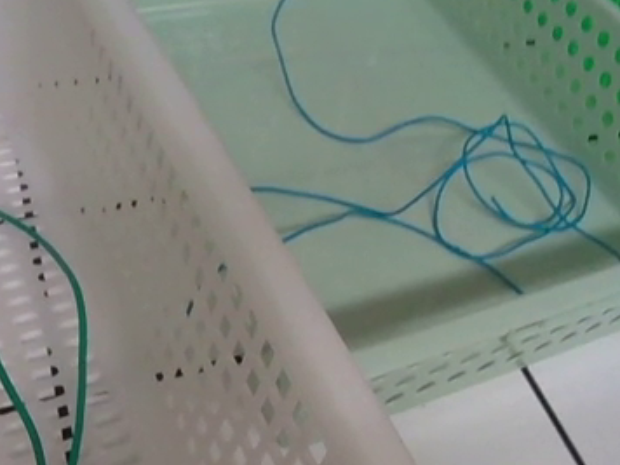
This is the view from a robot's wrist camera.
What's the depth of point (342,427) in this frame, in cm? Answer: Maybe 16.5 centimetres.
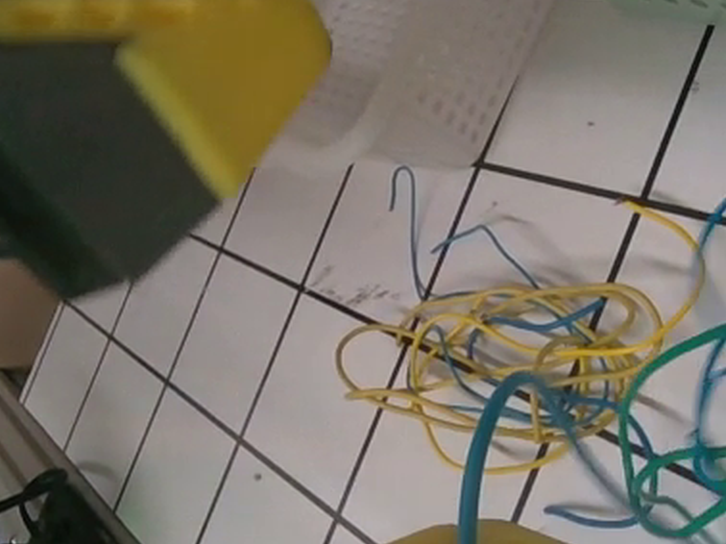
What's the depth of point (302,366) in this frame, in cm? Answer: Maybe 45.3 centimetres.
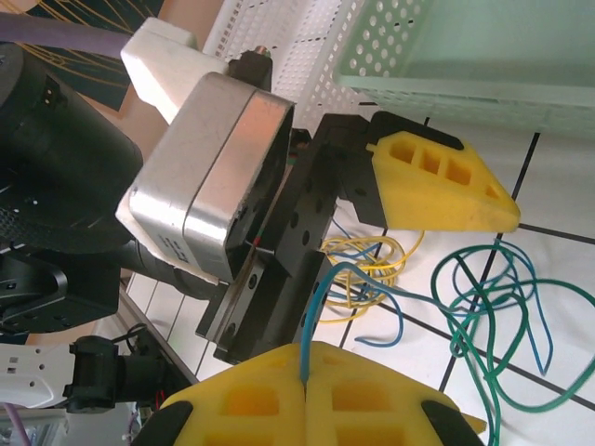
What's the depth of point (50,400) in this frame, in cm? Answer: Maybe 41.4 centimetres.
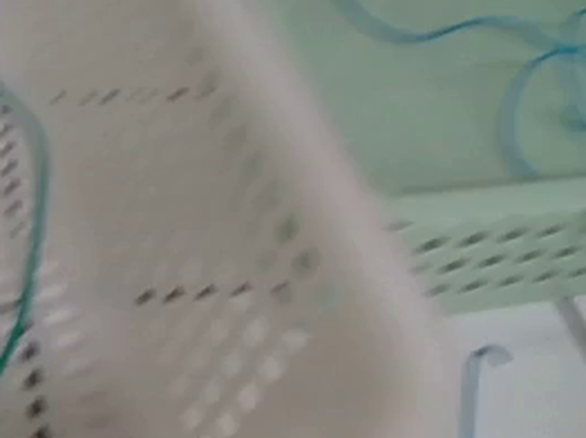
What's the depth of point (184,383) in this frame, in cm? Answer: Maybe 25.4 centimetres.
